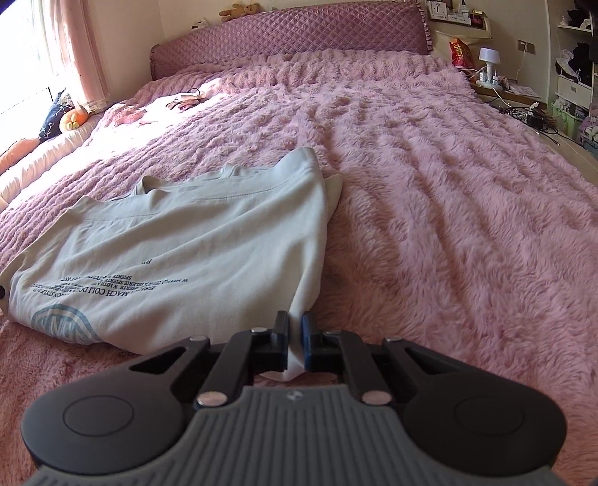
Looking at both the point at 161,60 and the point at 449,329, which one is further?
the point at 161,60

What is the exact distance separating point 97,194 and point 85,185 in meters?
0.15

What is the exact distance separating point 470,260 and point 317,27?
177.0cm

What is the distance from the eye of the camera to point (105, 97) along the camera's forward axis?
3.998 ft

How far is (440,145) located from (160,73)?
2.14 m

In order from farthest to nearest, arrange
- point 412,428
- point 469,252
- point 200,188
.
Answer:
point 200,188 → point 469,252 → point 412,428

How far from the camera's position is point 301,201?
0.24 meters

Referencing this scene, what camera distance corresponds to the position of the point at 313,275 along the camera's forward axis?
17.4 cm

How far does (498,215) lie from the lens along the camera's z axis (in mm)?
240

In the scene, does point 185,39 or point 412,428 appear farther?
point 185,39

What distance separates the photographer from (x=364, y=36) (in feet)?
4.18

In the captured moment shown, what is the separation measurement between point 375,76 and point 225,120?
0.79 metres

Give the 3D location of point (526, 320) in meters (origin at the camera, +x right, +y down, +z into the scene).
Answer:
(0.170, 0.051, 0.148)

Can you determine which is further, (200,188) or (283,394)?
(200,188)

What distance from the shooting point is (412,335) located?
0.17 m

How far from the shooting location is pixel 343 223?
269 millimetres

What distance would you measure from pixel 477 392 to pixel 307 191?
222 mm

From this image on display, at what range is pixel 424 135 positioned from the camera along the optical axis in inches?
17.35

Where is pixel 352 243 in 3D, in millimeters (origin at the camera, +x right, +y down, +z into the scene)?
(51, -6, 245)

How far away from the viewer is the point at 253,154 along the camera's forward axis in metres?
0.46

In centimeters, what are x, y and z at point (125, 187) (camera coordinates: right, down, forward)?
(-34.1, -12.6, 47.8)

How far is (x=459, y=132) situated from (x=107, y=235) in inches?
24.01

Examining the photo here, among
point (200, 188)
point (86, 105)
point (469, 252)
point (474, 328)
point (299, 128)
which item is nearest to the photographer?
point (474, 328)
